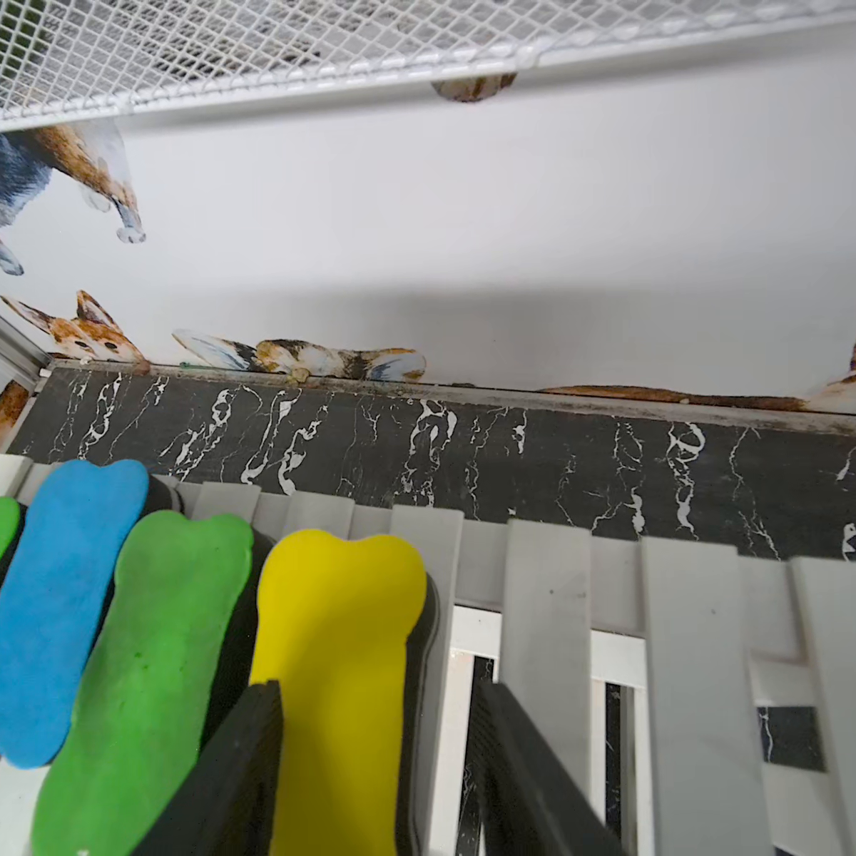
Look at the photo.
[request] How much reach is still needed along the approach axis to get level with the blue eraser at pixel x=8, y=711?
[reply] Estimated 0.9 centimeters.
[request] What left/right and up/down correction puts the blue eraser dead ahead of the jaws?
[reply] Correction is 8.7 centimeters to the left and 1.6 centimeters down.
